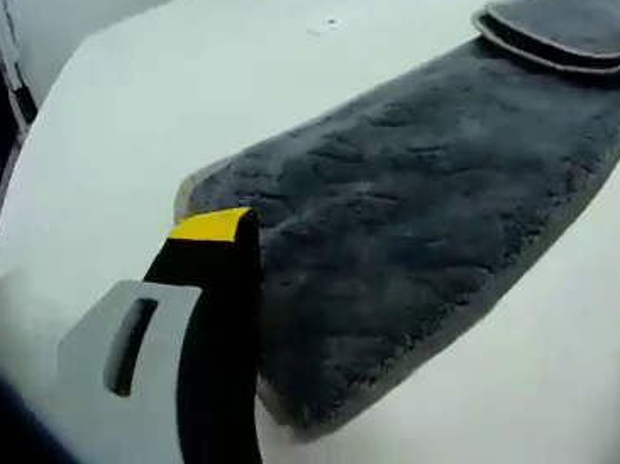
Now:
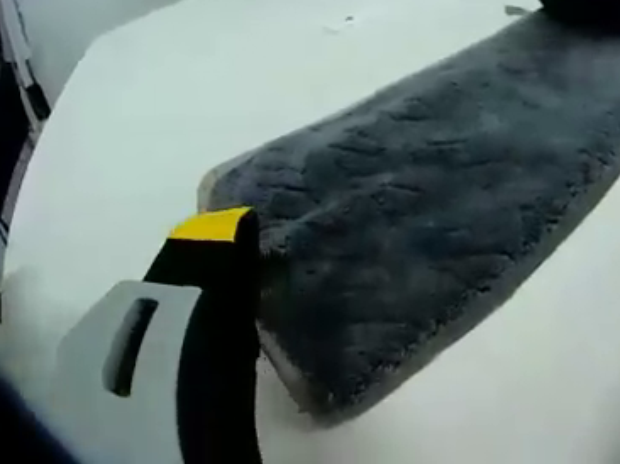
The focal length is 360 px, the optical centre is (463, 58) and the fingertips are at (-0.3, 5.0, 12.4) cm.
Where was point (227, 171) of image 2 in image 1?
[205, 178]
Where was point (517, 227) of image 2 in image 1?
[498, 237]
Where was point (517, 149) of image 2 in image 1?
[498, 156]
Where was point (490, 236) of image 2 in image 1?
[470, 246]
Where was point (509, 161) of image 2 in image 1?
[490, 168]
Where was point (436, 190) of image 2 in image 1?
[415, 198]
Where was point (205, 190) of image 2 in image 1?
[184, 196]
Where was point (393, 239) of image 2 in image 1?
[371, 249]
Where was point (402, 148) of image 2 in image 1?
[381, 154]
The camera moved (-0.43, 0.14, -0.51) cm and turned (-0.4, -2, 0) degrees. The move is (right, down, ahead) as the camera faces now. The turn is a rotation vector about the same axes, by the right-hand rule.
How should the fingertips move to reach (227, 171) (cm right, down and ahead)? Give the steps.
In image 1: (205, 178)
Lens distortion: too large to triangulate
Depth by eye ≈ 17.5 cm
Right of the camera ≈ -14.2 cm
Down from the camera ≈ 6.8 cm
From the fingertips = (right, down, depth) − fingertips = (-14.2, 6.8, 17.5) − (-0.3, 5.0, 12.4) = (-13.9, 1.8, 5.1) cm
Between the fingers? no
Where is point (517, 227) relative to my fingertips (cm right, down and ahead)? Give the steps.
In image 1: (498, 237)
Lens distortion: too large to triangulate
Depth by eye ≈ 14.7 cm
Right of the camera ≈ 2.4 cm
Down from the camera ≈ 7.6 cm
From the fingertips = (right, down, depth) − fingertips = (2.4, 7.6, 14.7) − (-0.3, 5.0, 12.4) = (2.7, 2.6, 2.3) cm
Between the fingers? no
